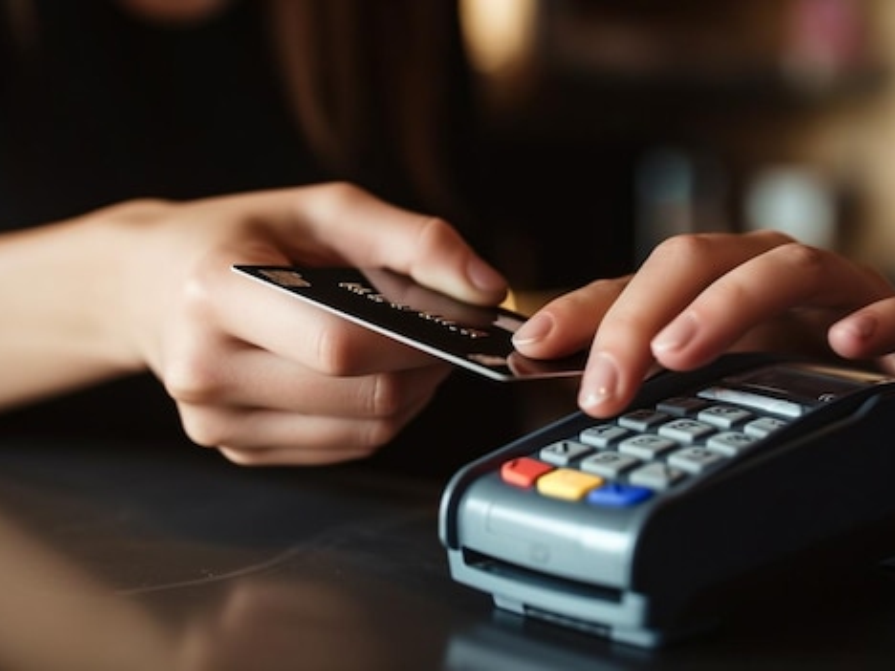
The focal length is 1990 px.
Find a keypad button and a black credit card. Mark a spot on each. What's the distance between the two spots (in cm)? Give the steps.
Keypad button: pixel (754, 400), depth ≈ 46.1 cm
Black credit card: pixel (417, 316), depth ≈ 48.5 cm
Gap across the image ≈ 8.1 cm
Depth gap = 48.5 - 46.1 = 2.4 cm
Total distance = √(gap across the image² + depth gap²) = √(8.1² + 2.4²) = 8.4 cm
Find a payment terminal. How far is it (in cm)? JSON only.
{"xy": [733, 492], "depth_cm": 42.0}
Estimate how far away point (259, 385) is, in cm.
53.7
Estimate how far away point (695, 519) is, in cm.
41.4
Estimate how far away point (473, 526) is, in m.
0.439
